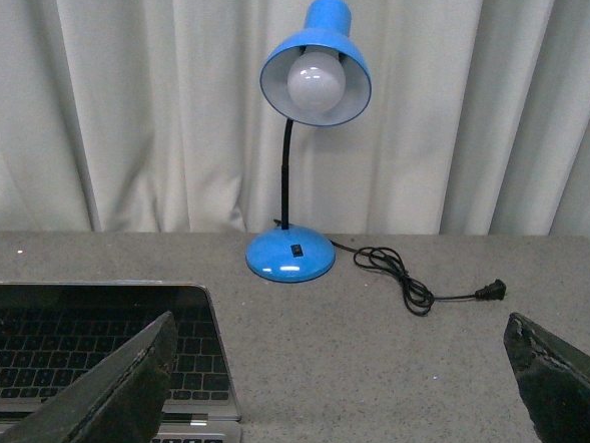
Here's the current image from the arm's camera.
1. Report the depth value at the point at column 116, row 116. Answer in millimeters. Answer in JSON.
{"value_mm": 606}
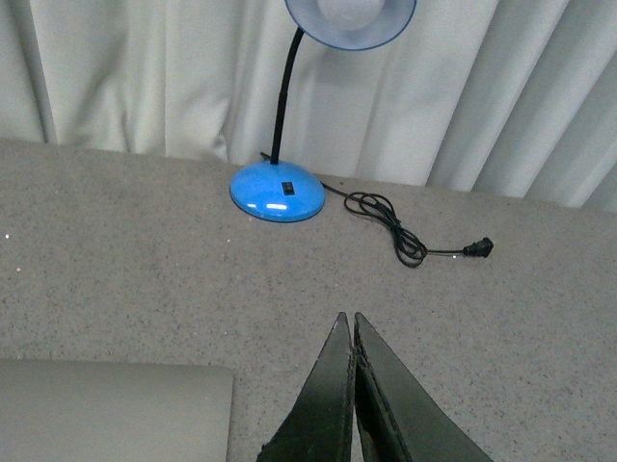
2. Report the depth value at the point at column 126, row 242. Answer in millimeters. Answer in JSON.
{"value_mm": 442}
